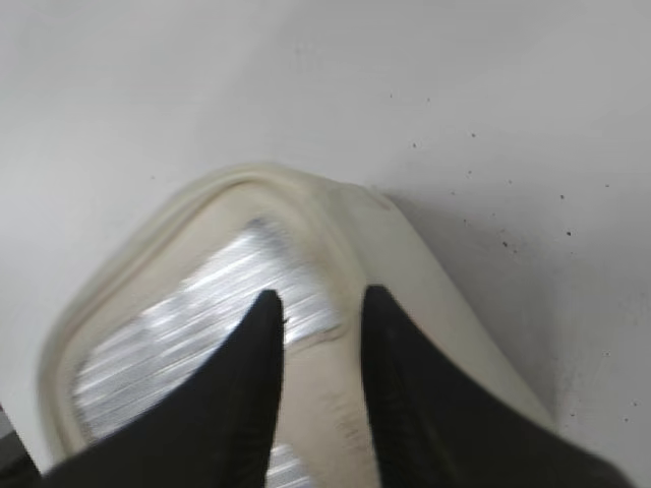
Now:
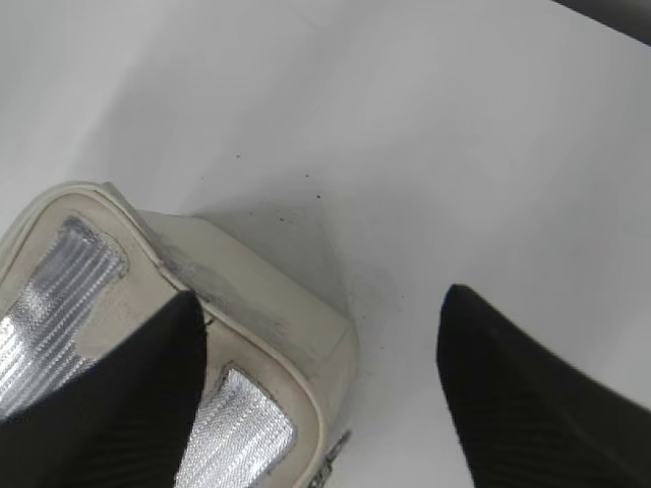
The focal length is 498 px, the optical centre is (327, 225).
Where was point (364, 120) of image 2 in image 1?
out of view
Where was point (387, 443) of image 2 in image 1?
out of view
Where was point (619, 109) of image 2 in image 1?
out of view
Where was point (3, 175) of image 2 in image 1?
[162, 42]
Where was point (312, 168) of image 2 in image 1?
[583, 187]
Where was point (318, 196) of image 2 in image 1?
[574, 228]
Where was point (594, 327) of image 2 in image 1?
out of view
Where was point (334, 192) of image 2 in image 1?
[601, 232]
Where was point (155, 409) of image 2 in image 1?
on the gripper
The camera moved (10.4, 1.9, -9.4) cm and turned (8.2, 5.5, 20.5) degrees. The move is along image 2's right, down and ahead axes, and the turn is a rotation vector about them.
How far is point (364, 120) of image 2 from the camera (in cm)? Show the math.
Match in image 1: out of view, so can't triangulate
Estimated depth: about 34.9 cm
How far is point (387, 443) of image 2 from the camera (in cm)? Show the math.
Match in image 1: out of view, so can't triangulate
Estimated depth: about 33.6 cm
